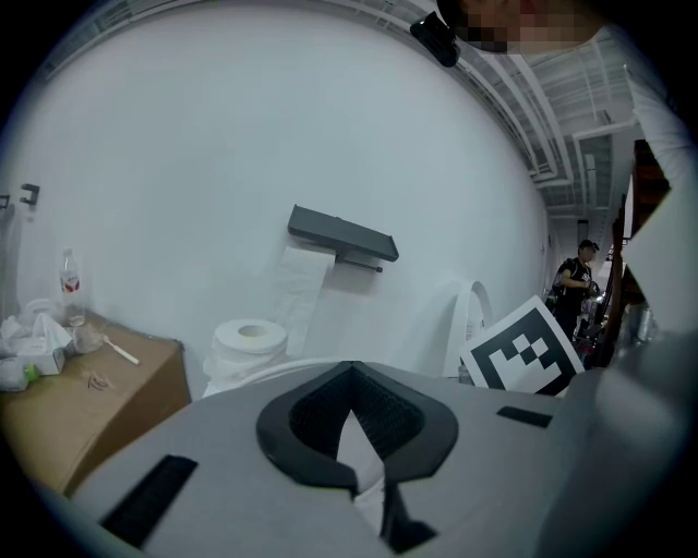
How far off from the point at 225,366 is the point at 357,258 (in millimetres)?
387

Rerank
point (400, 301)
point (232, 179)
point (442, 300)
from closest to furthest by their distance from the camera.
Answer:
1. point (232, 179)
2. point (400, 301)
3. point (442, 300)

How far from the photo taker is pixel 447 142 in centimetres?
57.4

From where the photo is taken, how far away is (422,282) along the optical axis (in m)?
0.58

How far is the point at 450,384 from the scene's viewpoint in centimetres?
7.2

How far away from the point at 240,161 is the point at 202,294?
0.36 meters

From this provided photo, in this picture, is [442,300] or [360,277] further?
[442,300]

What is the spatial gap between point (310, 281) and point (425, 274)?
1.401ft

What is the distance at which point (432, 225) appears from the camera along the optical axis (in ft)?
1.86

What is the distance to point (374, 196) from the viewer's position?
0.47m

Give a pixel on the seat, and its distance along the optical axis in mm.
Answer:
[256,376], 159 mm

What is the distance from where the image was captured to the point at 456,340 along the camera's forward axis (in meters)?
0.48

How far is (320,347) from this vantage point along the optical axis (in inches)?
18.24

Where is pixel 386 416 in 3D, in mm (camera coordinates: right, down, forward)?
(19, 71, 69)

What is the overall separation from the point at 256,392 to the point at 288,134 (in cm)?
56.8

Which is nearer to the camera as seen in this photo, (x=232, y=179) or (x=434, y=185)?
(x=232, y=179)

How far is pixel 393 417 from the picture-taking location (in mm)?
65

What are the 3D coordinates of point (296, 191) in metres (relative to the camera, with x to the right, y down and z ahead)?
(-0.139, -0.231, 0.393)
